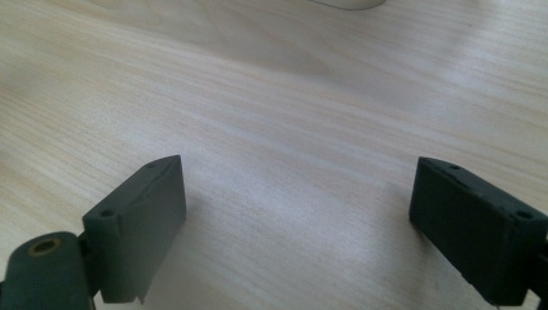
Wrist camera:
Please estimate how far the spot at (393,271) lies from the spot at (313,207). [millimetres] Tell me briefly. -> The distance is about 40 mm.
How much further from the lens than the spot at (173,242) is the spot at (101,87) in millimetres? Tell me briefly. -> Depth difference is 39 mm.
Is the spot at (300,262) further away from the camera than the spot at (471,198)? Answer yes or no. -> yes
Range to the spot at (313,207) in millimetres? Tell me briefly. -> Roughly 124 mm.
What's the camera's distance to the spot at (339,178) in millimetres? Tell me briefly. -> About 131 mm from the camera.
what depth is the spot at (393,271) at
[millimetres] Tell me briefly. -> Approximately 112 mm.
